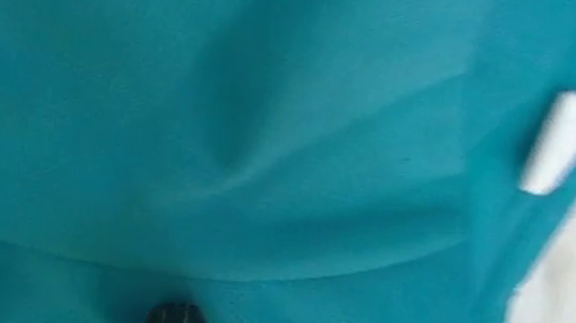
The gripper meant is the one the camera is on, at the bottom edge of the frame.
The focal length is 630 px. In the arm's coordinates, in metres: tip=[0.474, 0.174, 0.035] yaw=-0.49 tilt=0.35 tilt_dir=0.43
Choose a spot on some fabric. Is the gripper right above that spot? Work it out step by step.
Fabric: at (16, 95)
Where the gripper would land: (167, 286)
Gap right in the image ≈ -0.028 m
Gap up in the image ≈ 0.051 m
Image right, in the arm's axes = (cos(yaw), sin(yaw)) = (cos(-0.49), sin(-0.49)) = (0.882, -0.471)
Image up, in the arm's axes = (-sin(yaw), cos(yaw)) = (0.471, 0.882)
Move = gap right · image right + gap up · image up = -0.028 · (0.882, -0.471) + 0.051 · (0.471, 0.882) = (-0.001, 0.058) m
Target = tip + move = (0.474, 0.174) + (-0.001, 0.058) = (0.473, 0.232) m
Length of the move = √((-0.001)² + 0.058²) = 0.058 m
Lined up (within 0.02 m)? 0.058 ≥ 0.02, so no
